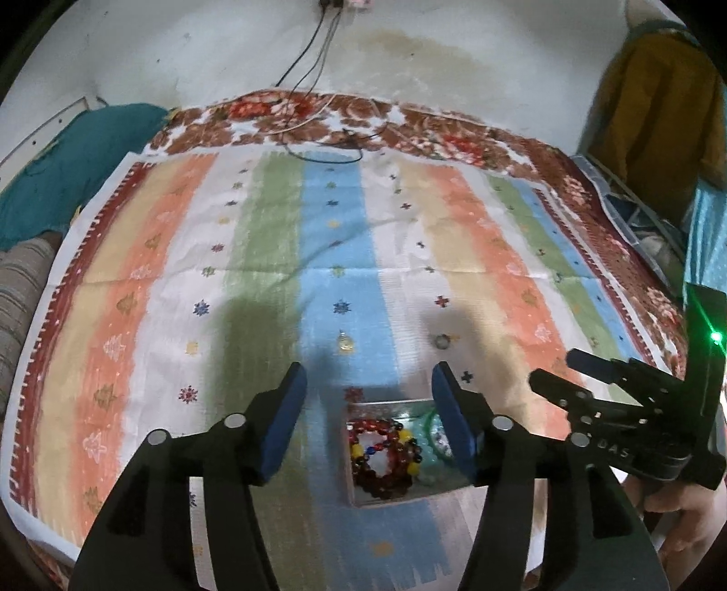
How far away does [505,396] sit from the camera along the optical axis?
1.040 feet

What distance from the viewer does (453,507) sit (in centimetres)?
22.3

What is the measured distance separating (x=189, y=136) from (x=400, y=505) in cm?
92.4

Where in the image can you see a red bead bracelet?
(382, 455)

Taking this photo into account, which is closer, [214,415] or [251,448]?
[251,448]

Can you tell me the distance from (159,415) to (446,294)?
410 millimetres

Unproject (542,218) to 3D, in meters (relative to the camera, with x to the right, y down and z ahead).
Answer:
(0.497, -0.231, 0.663)

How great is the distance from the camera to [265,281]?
0.362m

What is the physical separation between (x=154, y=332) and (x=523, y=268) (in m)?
0.625

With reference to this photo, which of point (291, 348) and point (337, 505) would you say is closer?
point (337, 505)

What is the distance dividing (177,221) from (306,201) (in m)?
0.245

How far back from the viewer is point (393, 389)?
12.08 inches

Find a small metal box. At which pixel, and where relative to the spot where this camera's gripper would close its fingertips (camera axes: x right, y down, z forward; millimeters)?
(386, 405), offset (17, 61, 110)

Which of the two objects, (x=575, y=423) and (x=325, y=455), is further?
(x=325, y=455)

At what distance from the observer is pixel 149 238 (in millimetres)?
364

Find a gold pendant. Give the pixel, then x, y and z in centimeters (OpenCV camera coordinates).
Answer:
[346, 343], at (-2.7, 5.3, 33.1)

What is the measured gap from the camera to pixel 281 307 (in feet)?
1.127

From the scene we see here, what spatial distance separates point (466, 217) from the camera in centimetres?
55.3

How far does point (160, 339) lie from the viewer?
273 mm

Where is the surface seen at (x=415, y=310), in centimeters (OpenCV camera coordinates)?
(6.4, 1.4, 37.7)
